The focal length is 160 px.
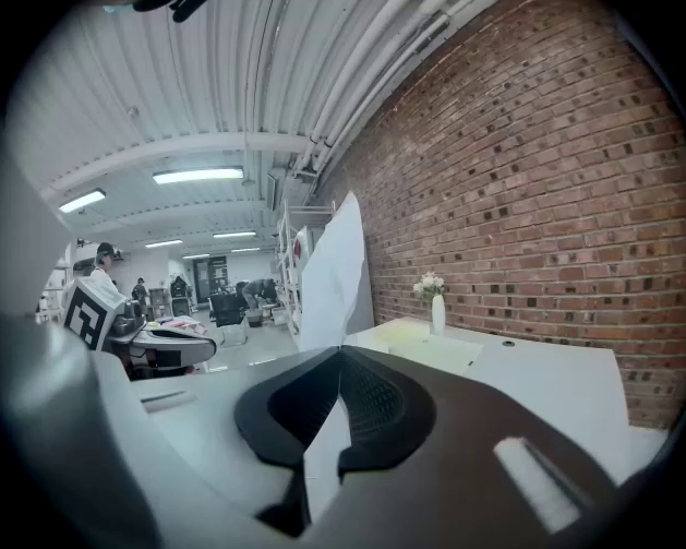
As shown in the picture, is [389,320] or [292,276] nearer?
[389,320]

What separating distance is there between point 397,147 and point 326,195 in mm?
1513

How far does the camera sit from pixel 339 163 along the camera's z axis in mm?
1882

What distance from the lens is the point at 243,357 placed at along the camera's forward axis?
224.9 centimetres

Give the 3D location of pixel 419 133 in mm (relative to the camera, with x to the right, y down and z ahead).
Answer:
(517, -950, 845)

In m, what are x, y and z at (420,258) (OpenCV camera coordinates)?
(0.526, -0.110, 1.054)

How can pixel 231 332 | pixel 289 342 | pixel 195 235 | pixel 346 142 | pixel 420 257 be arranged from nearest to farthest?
pixel 420 257 → pixel 346 142 → pixel 289 342 → pixel 231 332 → pixel 195 235

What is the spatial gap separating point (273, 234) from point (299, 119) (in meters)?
3.229

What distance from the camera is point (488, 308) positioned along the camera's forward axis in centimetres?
67.8

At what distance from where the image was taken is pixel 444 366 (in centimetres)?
54.5

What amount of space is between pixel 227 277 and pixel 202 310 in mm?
1364

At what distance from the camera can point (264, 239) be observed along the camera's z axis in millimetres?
4242

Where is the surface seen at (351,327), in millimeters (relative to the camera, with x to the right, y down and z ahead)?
(77, 474, 1421)

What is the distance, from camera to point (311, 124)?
1557 millimetres

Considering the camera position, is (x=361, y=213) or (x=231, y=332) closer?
(x=361, y=213)

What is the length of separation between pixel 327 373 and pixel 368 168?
1713 mm

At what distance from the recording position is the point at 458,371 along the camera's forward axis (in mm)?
487

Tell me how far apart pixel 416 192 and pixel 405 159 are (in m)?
0.281

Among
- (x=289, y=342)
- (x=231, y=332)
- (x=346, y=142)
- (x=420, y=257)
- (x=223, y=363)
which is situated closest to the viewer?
(x=420, y=257)

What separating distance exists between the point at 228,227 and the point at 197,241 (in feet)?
3.161

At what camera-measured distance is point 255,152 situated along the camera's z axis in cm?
189.6

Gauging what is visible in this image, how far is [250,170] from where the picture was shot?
7.485ft

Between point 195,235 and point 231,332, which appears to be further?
point 195,235
